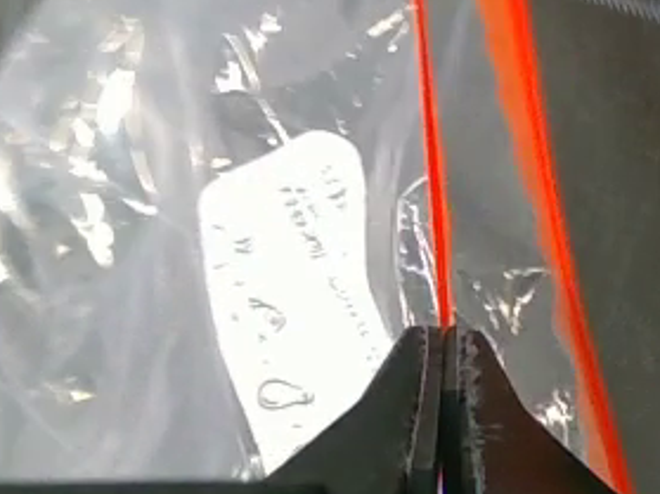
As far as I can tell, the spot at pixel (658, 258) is 197 millimeters from the camera.
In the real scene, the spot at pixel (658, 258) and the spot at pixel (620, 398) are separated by 34 millimeters, point to point.
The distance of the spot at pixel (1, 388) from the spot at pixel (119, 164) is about 131 millimeters.
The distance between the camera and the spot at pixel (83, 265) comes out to 355 millimeters.
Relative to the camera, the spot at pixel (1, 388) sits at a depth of 406 millimeters.
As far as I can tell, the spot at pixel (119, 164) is 333 millimeters from the camera.
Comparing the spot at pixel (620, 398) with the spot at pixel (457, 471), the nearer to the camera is the spot at pixel (457, 471).
